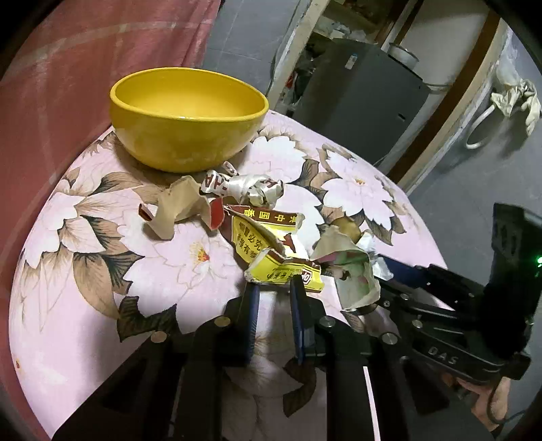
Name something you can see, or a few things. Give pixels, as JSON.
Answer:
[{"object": "yellow bowl", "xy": [188, 117]}]

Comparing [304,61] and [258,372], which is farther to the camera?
[304,61]

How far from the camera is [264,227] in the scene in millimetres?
119

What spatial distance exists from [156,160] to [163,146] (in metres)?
0.018

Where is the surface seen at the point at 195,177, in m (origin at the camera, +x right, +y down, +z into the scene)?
(-0.062, -0.042, 0.158)

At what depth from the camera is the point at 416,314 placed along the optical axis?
0.099 m

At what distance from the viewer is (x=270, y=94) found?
1.681 ft

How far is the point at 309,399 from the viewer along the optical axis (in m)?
0.083

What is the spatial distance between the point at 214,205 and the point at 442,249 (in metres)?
0.962

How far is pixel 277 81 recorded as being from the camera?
0.481m

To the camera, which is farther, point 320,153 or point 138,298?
point 320,153

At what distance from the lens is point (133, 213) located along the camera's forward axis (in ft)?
0.374

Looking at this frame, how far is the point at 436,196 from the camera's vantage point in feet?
2.440

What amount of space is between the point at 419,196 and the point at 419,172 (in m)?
0.141

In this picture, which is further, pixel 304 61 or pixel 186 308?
pixel 304 61

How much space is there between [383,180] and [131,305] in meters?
0.319

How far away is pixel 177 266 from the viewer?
0.110m

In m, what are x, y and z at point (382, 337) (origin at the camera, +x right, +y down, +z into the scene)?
(0.043, 0.042, 0.065)
